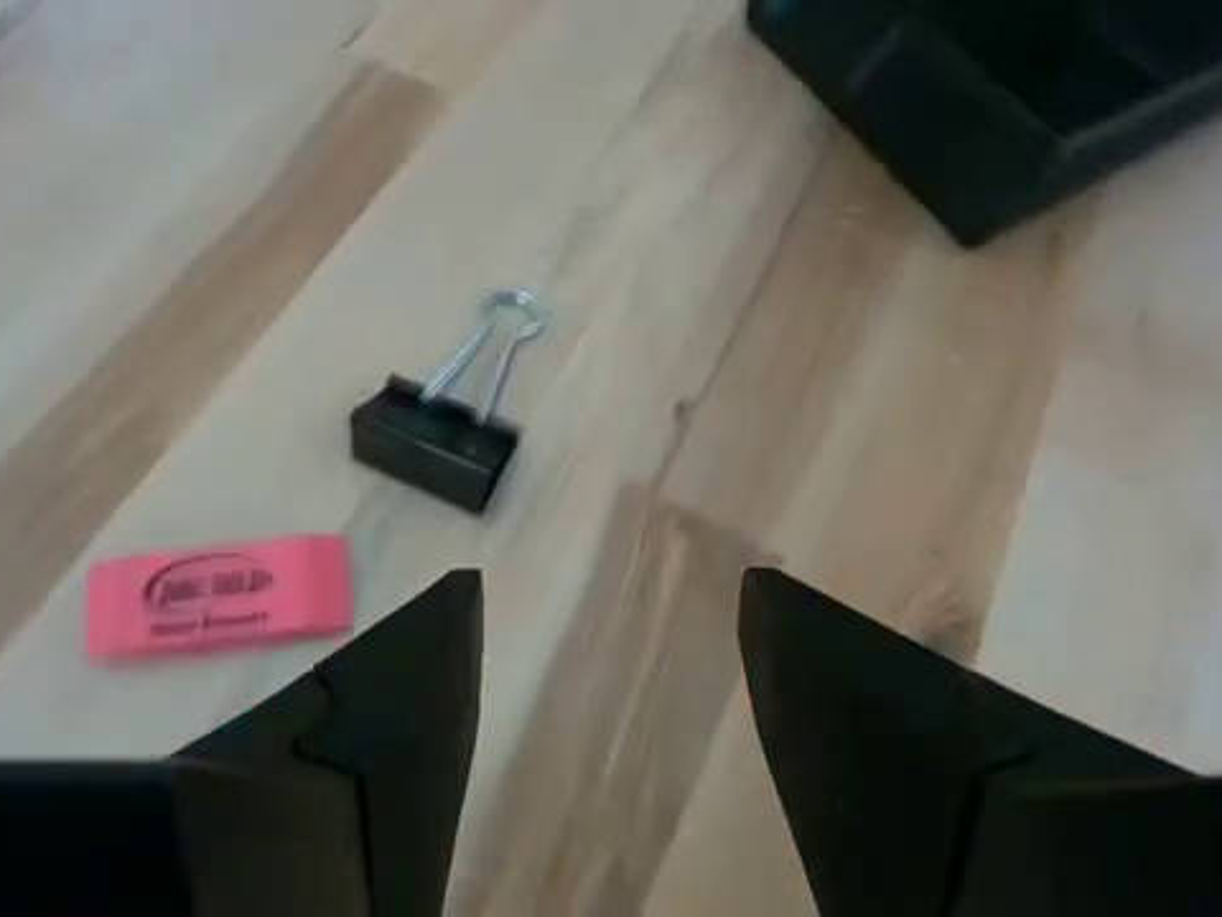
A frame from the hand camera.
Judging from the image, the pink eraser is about 5.0 cm long.
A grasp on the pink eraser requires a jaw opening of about 2.1 cm.
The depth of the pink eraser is 16.2 cm.
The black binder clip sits 17.5 cm from the camera.
